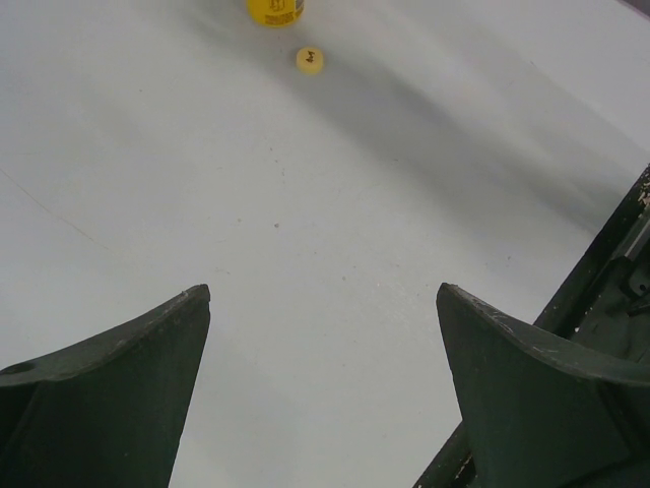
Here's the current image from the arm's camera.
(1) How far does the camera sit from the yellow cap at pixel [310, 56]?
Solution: 44.5 cm
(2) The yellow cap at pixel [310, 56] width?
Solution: 3.0 cm
